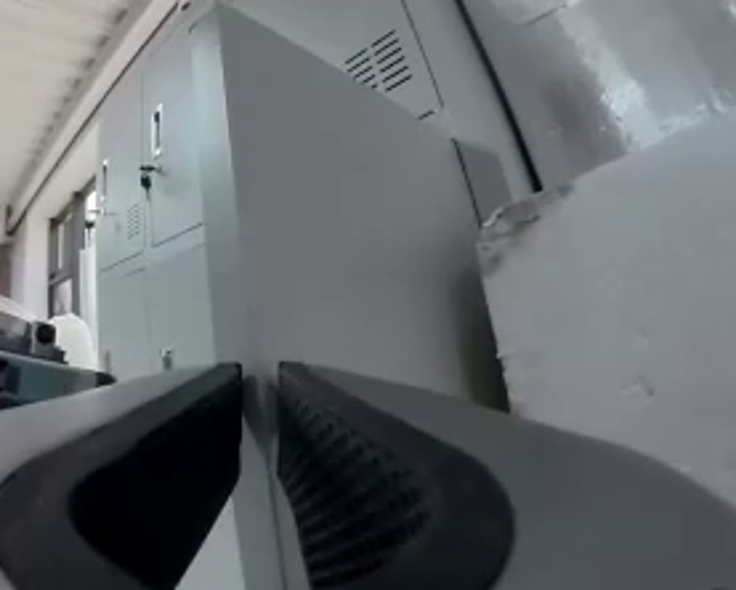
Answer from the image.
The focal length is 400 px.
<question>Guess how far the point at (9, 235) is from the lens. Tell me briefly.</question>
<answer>The camera sees the point at (9, 235) at a depth of 3.62 metres.</answer>
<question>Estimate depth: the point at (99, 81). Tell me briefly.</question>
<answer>From the lens, the point at (99, 81) is about 1.71 metres away.</answer>
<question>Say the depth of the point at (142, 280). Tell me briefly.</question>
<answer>Measured from the camera, the point at (142, 280) is 0.66 metres away.</answer>
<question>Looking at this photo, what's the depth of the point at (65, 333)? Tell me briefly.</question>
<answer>From the lens, the point at (65, 333) is about 1.59 metres away.</answer>
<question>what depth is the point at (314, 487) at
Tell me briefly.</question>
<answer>The range from the camera to the point at (314, 487) is 0.10 metres.</answer>
